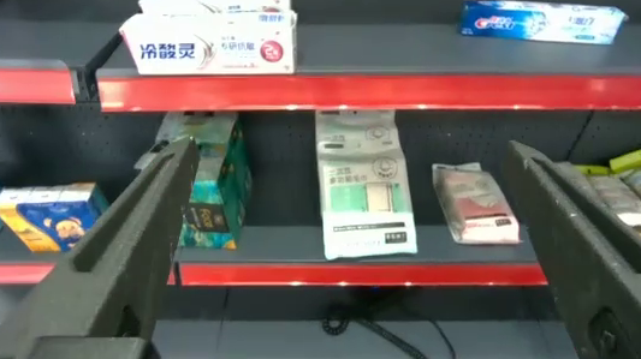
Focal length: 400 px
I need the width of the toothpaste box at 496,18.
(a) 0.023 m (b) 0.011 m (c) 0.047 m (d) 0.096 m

(c) 0.047 m

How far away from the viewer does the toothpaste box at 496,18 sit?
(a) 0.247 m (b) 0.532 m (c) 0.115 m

(b) 0.532 m

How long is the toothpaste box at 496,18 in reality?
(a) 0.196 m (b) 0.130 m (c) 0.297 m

(a) 0.196 m

